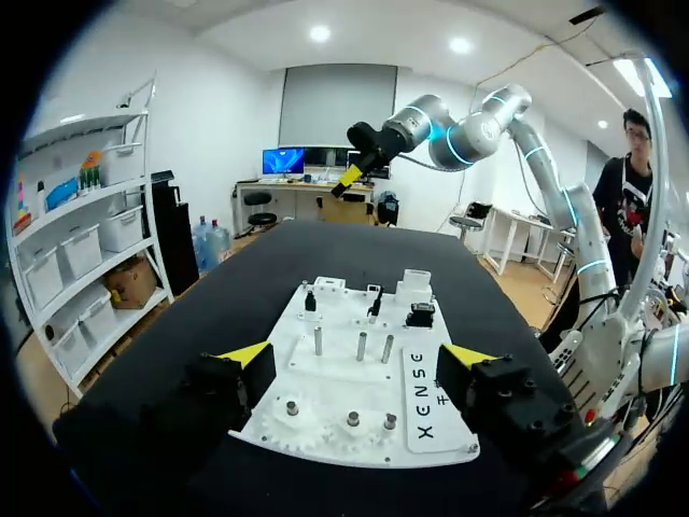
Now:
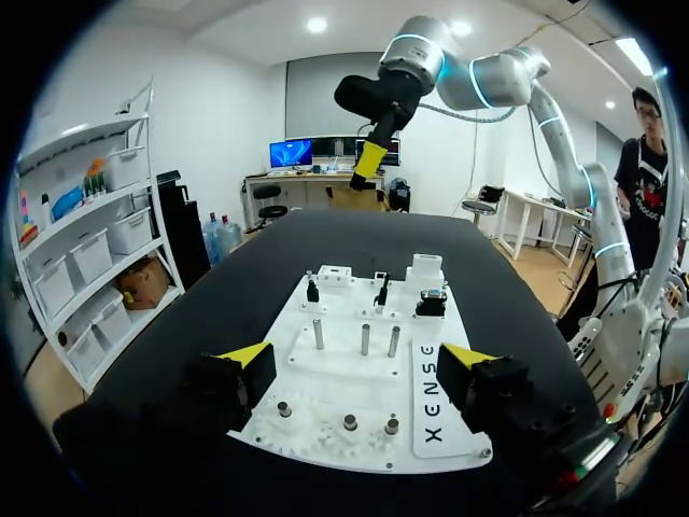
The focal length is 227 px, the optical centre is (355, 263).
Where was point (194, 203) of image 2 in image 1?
[185, 205]
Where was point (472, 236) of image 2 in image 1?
[458, 253]
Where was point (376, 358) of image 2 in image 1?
[370, 363]
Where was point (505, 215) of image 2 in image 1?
[491, 232]
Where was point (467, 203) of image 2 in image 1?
[455, 218]
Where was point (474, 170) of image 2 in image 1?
[462, 187]
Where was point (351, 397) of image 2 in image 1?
[348, 399]
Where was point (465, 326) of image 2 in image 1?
[451, 337]
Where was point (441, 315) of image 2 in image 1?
[429, 326]
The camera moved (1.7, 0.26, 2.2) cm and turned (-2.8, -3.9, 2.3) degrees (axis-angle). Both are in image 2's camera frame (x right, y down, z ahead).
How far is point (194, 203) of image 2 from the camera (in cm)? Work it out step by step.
In image 1: (185, 205)
Lens distortion: too large to triangulate
Depth ≈ 141.3 cm
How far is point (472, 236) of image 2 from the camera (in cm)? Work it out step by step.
In image 1: (458, 253)
Lens distortion: too large to triangulate
Depth ≈ 62.8 cm
